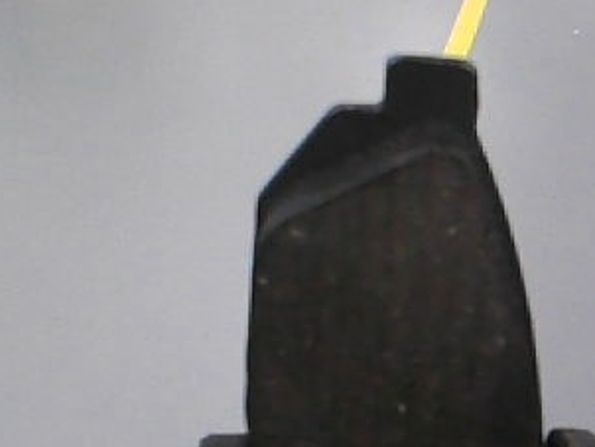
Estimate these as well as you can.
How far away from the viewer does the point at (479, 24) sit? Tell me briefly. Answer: Depth: 2.22 m.
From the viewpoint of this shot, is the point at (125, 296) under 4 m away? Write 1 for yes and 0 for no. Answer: 1
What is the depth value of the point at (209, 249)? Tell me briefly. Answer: I'd say 1.70 m.
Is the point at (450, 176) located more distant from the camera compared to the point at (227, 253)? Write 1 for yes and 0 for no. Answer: 0
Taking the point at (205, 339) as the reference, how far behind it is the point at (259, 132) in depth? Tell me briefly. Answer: Around 0.43 m deeper.
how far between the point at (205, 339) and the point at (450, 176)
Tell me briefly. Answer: 1.42 m
